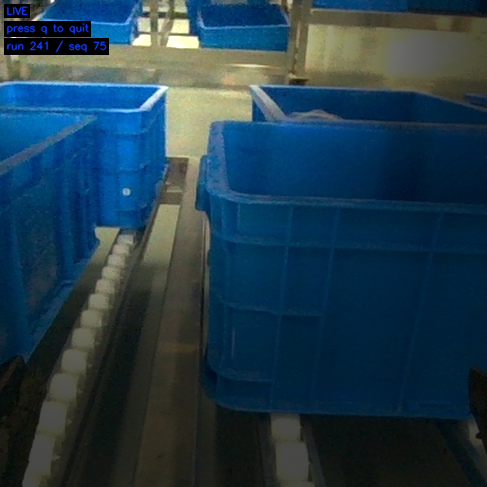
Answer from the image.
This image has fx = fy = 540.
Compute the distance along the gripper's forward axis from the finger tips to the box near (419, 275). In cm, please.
21.0
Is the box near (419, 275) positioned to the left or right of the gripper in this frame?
right
